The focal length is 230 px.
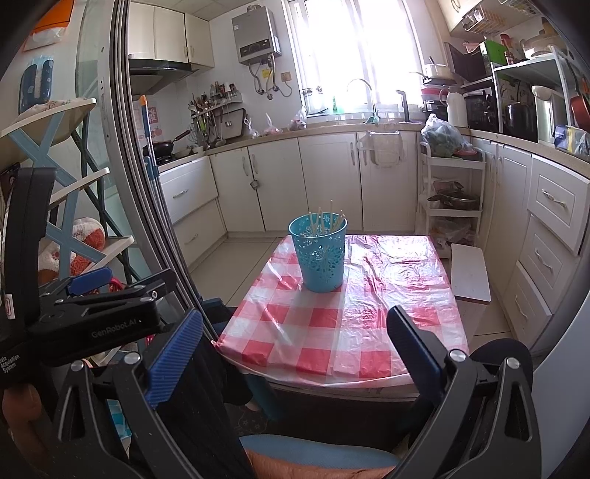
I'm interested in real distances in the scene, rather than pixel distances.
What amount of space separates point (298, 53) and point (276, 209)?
1.42 m

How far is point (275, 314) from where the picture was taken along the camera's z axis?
486mm

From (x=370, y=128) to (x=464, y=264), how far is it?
2.983 ft

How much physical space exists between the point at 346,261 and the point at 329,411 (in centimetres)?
51.2

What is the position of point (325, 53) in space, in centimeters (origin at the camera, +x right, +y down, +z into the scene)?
(25.7, -164.6, 138.9)

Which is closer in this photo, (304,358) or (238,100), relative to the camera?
(304,358)

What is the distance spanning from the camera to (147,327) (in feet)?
0.31

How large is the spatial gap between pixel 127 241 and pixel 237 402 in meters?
0.53

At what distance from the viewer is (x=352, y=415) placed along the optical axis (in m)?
0.58

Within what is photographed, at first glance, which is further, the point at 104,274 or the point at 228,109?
the point at 228,109

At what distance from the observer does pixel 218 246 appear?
5.927 feet

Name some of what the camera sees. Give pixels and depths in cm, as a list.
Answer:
- white board [470,272]: 68.5 cm
- turquoise perforated basket [320,254]: 47.4 cm

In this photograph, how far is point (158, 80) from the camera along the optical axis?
1.19 m

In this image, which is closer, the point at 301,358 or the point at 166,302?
the point at 301,358

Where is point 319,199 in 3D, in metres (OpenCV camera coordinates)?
(0.161, -0.319, 1.495)

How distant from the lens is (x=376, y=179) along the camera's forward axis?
1.30m

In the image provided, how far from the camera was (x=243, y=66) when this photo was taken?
154.3cm

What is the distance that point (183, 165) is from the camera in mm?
1296
